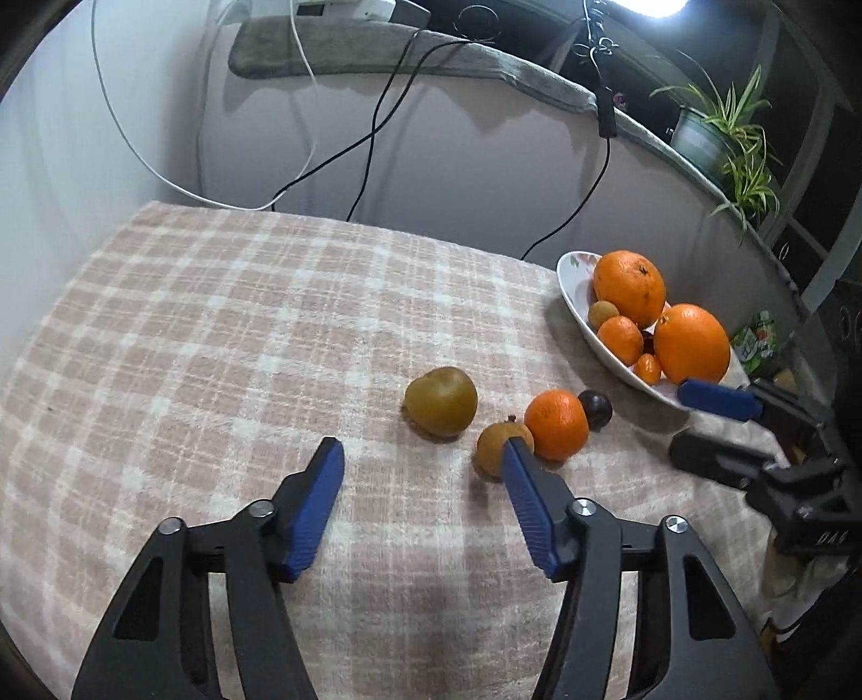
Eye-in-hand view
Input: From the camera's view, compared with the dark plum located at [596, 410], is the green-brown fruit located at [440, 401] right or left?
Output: Left.
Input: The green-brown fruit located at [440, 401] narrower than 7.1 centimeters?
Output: Yes.
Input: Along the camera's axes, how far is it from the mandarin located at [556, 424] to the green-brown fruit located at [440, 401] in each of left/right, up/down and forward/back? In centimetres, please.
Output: Left by 5.6 centimeters, up by 1.2 centimeters, back by 0.3 centimeters.
